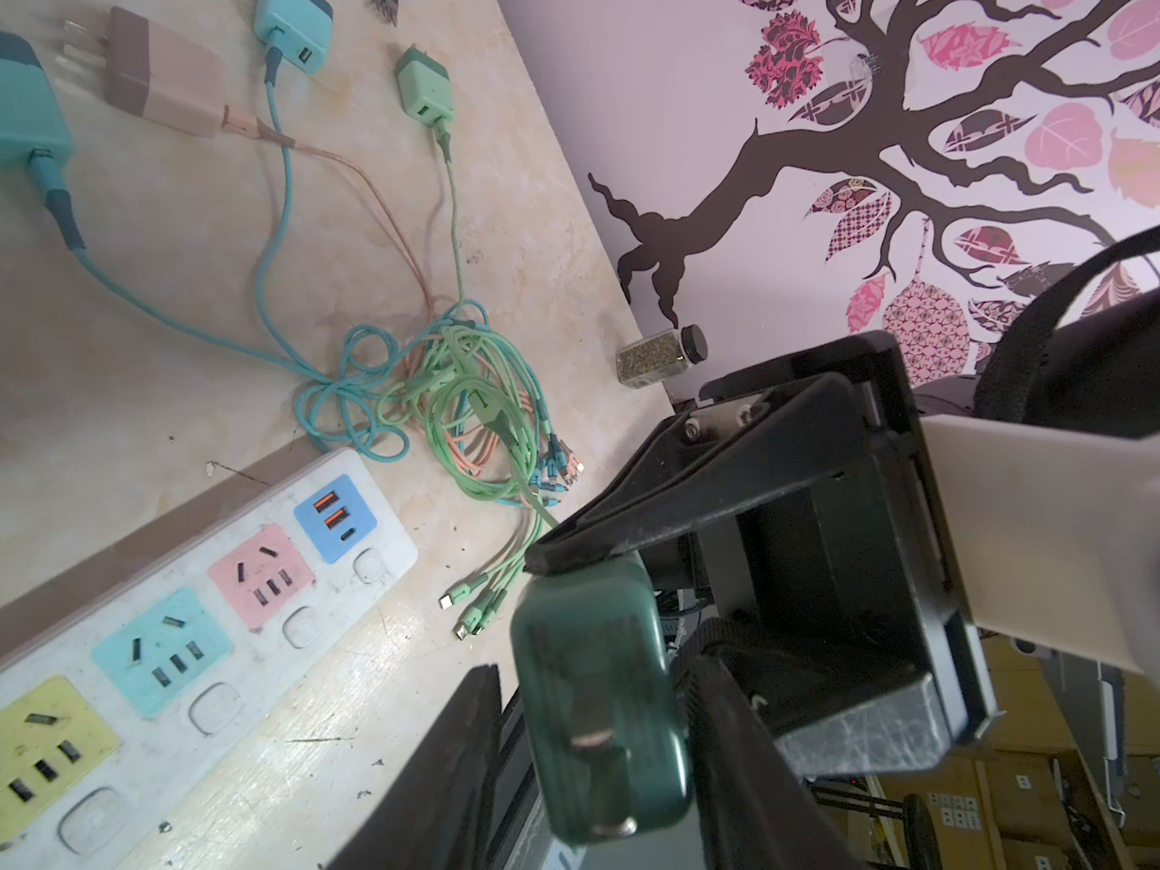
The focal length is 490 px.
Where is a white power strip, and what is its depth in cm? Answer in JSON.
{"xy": [40, 774], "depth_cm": 16.6}
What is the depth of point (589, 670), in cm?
8.3
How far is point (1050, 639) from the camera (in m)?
0.107
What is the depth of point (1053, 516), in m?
0.102
